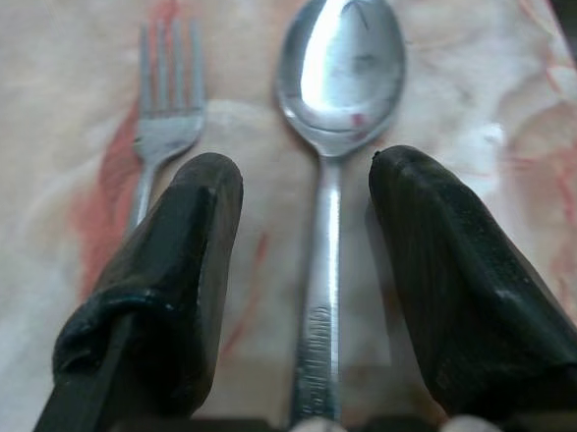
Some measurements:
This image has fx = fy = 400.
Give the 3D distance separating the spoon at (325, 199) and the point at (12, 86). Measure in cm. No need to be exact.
Approx. 12 centimeters
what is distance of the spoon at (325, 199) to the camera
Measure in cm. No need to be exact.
Approx. 10 centimeters
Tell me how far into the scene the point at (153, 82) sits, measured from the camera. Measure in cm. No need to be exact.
Approx. 13 centimeters
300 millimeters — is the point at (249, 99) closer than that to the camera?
Yes
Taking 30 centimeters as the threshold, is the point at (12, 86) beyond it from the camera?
No
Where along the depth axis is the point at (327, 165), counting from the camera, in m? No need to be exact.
Approx. 0.11 meters
